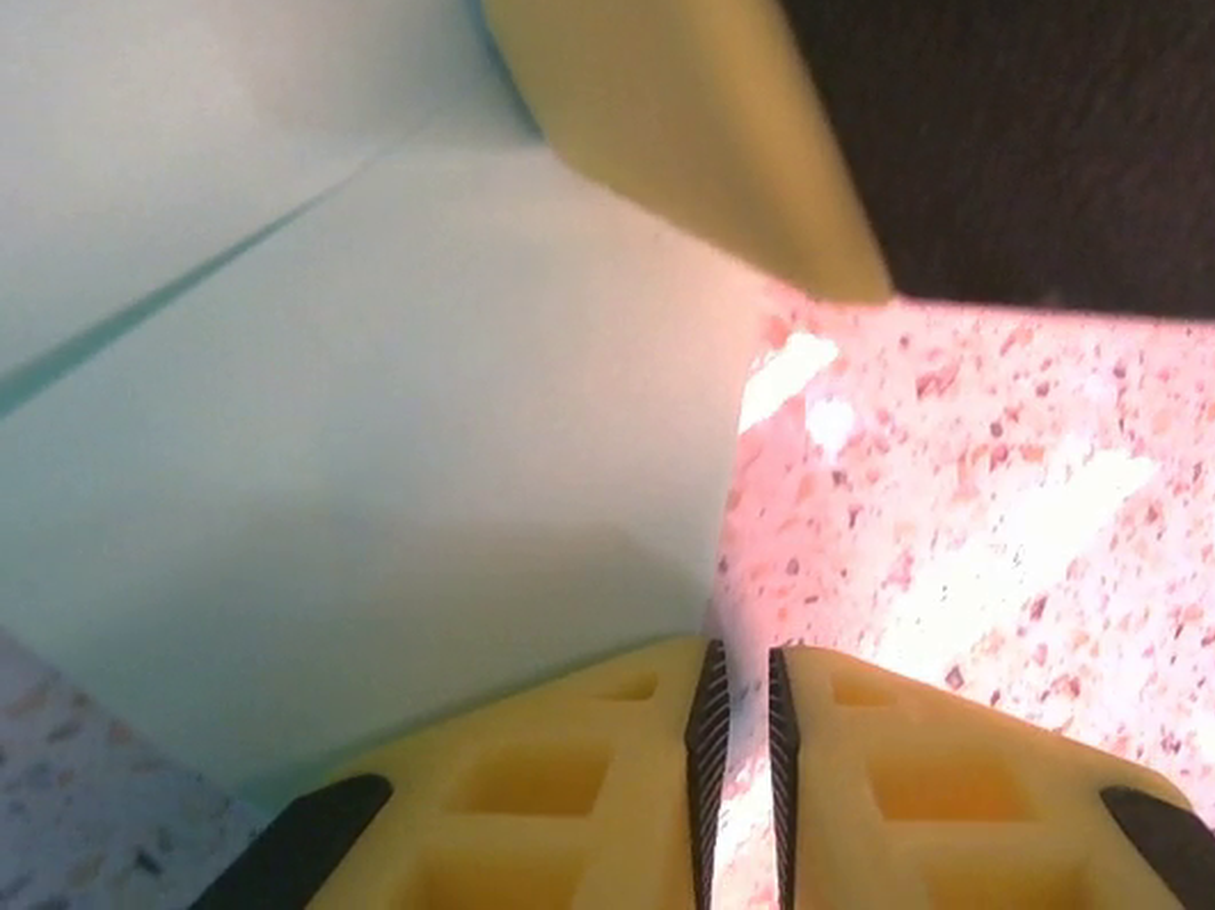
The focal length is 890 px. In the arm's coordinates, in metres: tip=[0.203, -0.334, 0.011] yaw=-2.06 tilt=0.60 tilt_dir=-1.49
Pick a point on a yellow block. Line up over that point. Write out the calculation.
Yellow block: at (637, 24)
Spot straight below the gripper: (729, 673)
Offset right in the image ≈ -0.021 m
Offset up in the image ≈ 0.059 m
Image right, in the arm's axes = (cos(yaw), sin(yaw)) = (cos(-2.06), sin(-2.06)) = (-0.470, -0.883)
Image up, in the arm's axes = (-sin(yaw), cos(yaw)) = (0.883, -0.470)
Move = offset right * image right + offset up * image up = -0.021 * (-0.470, -0.883) + 0.059 * (0.883, -0.470) = (0.062, -0.009) m
New position = tip + move = (0.203, -0.334) + (0.062, -0.009) = (0.265, -0.343) m
Length of the move = sqrt(0.062^2 + (-0.009)^2) = 0.063 m
Lined up before the move (within 0.02 m)? 0.063 >= 0.02, so no
